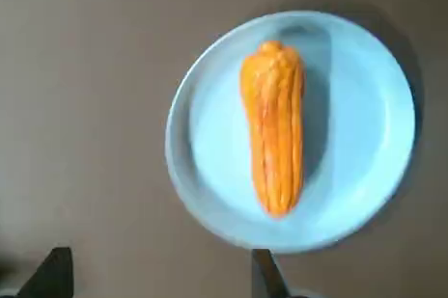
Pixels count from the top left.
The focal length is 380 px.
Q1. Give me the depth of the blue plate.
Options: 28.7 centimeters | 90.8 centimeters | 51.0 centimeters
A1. 28.7 centimeters

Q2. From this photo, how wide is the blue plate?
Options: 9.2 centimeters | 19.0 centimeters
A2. 19.0 centimeters

